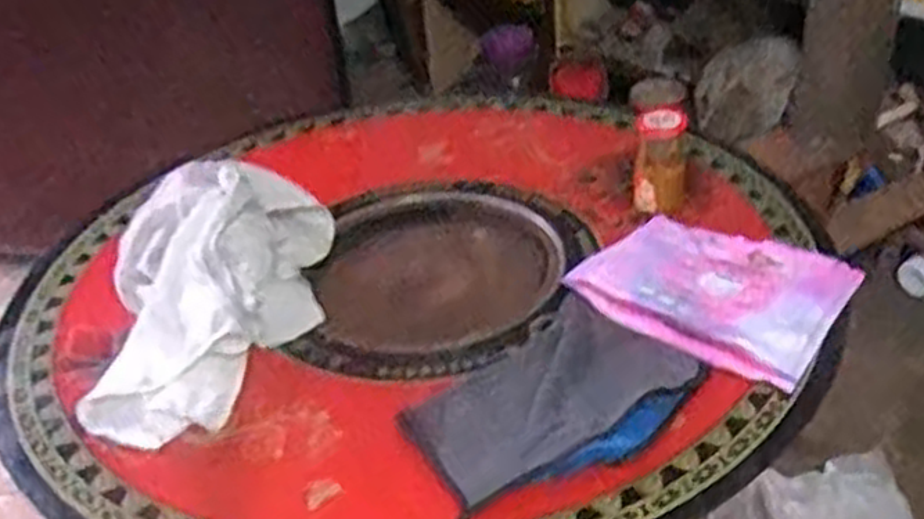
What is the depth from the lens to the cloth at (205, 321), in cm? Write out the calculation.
Edges: (234, 159), (158, 449)
Actual size parallel to the image plane ≈ 30.2 cm
Size in pixels = √((234 − 158)² + (449 − 159)²) = 300 px
Focal length ≈ 980 px
Distance = focal length × actual size / size in pixels = 980 × 30.2 / 300 = 98.7 cm
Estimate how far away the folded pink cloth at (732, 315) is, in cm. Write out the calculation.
Edges: (578, 264), (819, 351)
Actual size parallel to the image plane ≈ 26.6 cm
Size in pixels = √((819 − 578)² + (351 − 264)²) = 256 px
Distance = focal length × actual size / size in pixels = 980 × 26.6 / 256 = 101.8 cm
